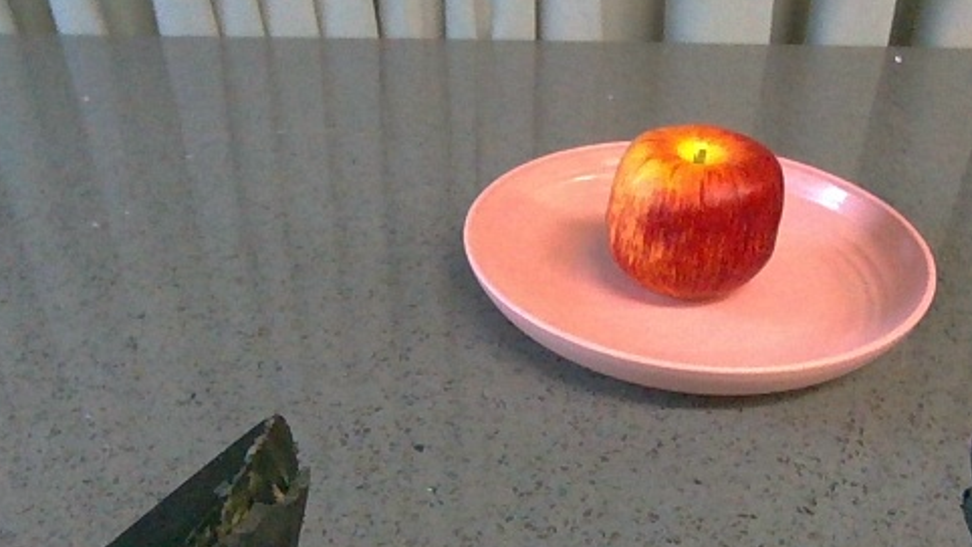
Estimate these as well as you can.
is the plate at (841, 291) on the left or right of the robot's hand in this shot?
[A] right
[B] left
A

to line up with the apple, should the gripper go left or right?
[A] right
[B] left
A

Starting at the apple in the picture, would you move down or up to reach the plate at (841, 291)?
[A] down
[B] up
A

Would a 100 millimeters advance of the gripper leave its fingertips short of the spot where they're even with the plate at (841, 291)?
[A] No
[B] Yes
B

